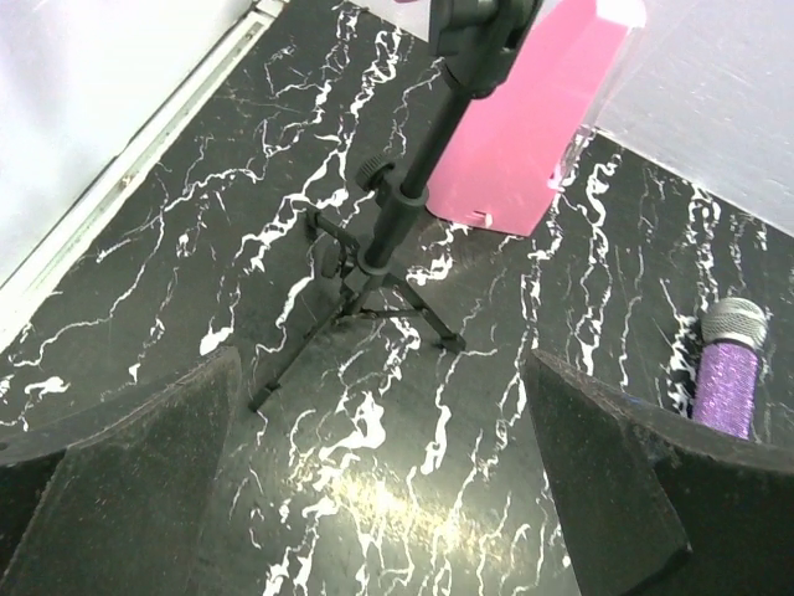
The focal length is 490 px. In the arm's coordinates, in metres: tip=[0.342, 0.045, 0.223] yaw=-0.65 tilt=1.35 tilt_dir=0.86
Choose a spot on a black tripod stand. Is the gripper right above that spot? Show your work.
Black tripod stand: pixel (480, 34)
Where the gripper would land: (298, 460)
Error right in the image ≈ 0.015 m
Error up in the image ≈ 0.089 m
Image right, in the arm's axes = (cos(yaw), sin(yaw)) = (cos(-0.65), sin(-0.65)) = (0.796, -0.605)
Image up, in the arm's axes = (-sin(yaw), cos(yaw)) = (0.605, 0.796)
Move = error right × image right + error up × image up = 0.015 × (0.796, -0.605) + 0.089 × (0.605, 0.796) = (0.066, 0.062) m
Target = tip + move = (0.342, 0.045) + (0.066, 0.062) = (0.408, 0.107) m
Distance to move = √(0.066² + 0.062²) = 0.091 m
Lined up (within 0.02 m)? 0.091 ≥ 0.02, so no
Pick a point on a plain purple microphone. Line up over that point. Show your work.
Plain purple microphone: pixel (735, 323)
Where the gripper would land: (298, 460)
Error right in the image ≈ 0.372 m
Error up in the image ≈ 0.128 m
Image right, in the arm's axes = (cos(yaw), sin(yaw)) = (cos(-0.65), sin(-0.65)) = (0.796, -0.605)
Image up, in the arm's axes = (-sin(yaw), cos(yaw)) = (0.605, 0.796)
Move = error right × image right + error up × image up = 0.372 × (0.796, -0.605) + 0.128 × (0.605, 0.796) = (0.374, -0.123) m
Target = tip + move = (0.342, 0.045) + (0.374, -0.123) = (0.716, -0.078) m
Distance to move = √(0.374² + (-0.123)²) = 0.394 m
Lined up before the move (within 0.02 m)? 0.394 ≥ 0.02, so no
